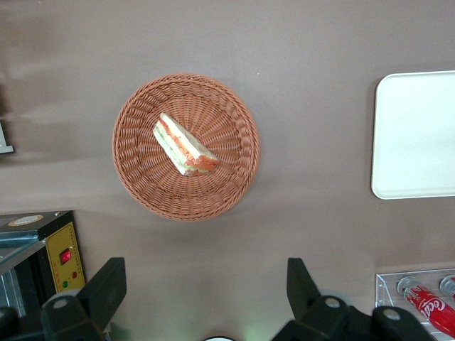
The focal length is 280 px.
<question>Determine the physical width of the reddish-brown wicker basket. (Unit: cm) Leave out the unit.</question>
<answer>29.1</answer>
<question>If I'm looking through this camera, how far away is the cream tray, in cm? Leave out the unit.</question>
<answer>58.5</answer>
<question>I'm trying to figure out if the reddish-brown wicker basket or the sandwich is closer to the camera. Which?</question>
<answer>sandwich</answer>
